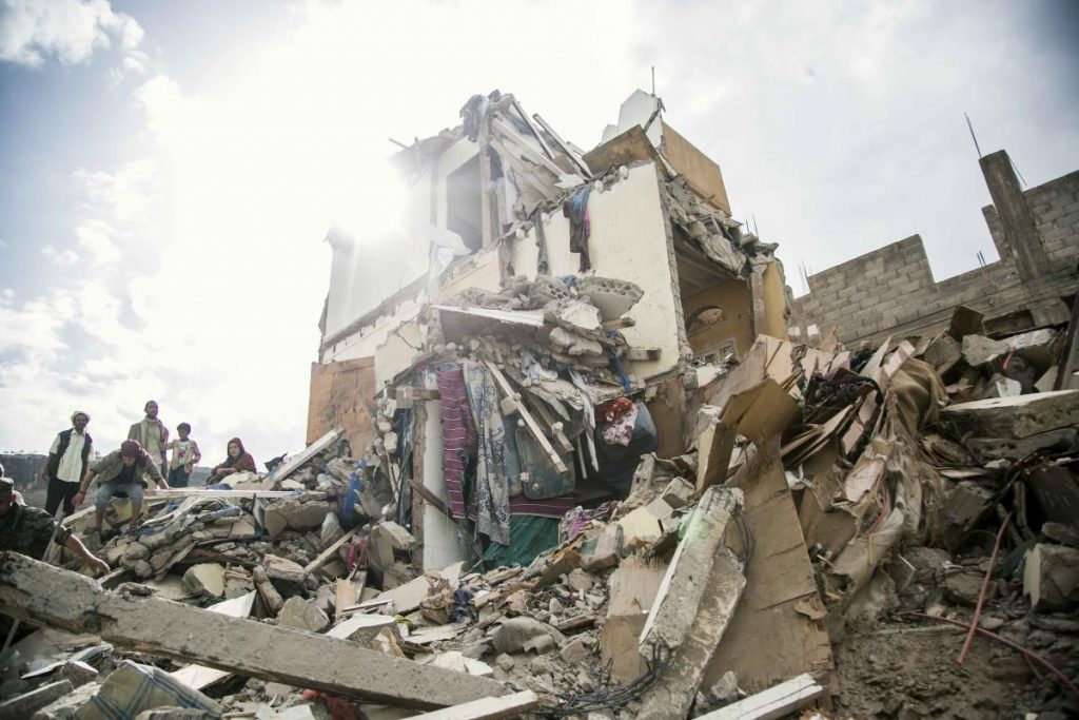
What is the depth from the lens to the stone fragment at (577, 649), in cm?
301.8
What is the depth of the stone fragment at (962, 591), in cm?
260.9
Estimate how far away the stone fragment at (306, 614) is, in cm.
360.4
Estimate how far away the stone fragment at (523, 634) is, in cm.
318.0
